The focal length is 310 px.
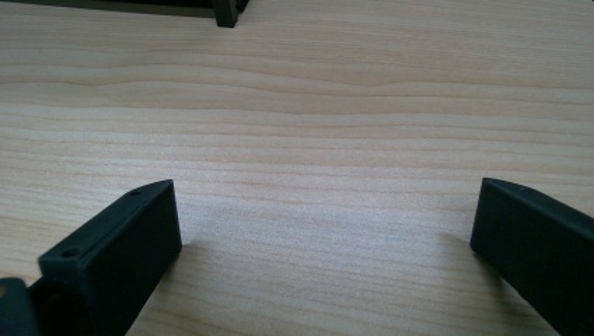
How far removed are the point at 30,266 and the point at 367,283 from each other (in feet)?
0.51

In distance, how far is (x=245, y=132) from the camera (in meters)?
0.18

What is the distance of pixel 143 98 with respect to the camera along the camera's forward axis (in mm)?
202

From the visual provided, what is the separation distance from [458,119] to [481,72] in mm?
53

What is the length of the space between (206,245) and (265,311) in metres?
0.04

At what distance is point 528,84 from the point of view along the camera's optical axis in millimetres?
206

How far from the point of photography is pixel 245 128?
0.609 feet

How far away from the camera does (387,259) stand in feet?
0.46

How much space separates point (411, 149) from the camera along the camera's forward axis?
175 millimetres

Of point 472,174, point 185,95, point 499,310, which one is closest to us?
point 499,310

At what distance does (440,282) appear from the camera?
136 mm

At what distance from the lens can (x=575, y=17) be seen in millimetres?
258

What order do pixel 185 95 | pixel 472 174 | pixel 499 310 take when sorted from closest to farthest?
pixel 499 310
pixel 472 174
pixel 185 95

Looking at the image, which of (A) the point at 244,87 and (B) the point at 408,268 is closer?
(B) the point at 408,268

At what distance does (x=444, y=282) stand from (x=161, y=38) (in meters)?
0.26

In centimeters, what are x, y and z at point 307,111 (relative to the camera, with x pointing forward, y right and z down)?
(19.0, 0.7, -3.6)

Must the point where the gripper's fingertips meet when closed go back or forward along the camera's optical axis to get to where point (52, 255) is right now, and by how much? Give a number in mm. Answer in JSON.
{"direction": "back", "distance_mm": 48}

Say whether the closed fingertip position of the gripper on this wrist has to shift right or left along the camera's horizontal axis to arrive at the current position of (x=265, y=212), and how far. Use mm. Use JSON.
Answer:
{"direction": "left", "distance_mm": 24}

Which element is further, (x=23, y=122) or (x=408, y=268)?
(x=23, y=122)

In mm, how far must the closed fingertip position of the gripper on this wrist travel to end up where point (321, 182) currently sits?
50

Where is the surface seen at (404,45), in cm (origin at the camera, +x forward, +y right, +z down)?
(22.7, 8.1, -9.3)

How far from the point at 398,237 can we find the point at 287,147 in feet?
0.25

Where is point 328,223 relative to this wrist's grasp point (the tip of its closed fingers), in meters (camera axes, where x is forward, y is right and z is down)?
(0.039, 0.007, 0.019)

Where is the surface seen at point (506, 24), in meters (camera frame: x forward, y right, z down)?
(0.245, 0.171, -0.118)

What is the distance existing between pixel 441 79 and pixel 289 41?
114 millimetres

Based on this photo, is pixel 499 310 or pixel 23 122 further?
pixel 23 122

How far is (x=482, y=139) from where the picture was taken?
179 millimetres
